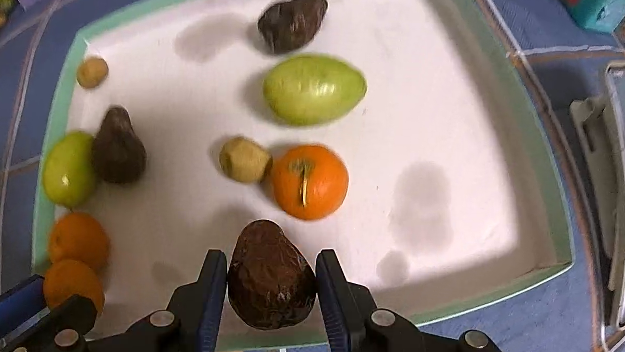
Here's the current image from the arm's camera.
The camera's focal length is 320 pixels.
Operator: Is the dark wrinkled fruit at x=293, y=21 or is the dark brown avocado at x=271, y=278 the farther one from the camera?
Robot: the dark wrinkled fruit
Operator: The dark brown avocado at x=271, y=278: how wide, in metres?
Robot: around 0.034m
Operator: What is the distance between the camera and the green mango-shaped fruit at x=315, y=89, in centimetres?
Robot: around 14.4cm
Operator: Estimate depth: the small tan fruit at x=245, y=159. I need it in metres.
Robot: around 0.151m
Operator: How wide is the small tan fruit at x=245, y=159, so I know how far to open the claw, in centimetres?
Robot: around 2.5cm
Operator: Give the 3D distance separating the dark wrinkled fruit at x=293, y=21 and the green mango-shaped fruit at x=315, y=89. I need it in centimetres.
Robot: around 5.1cm
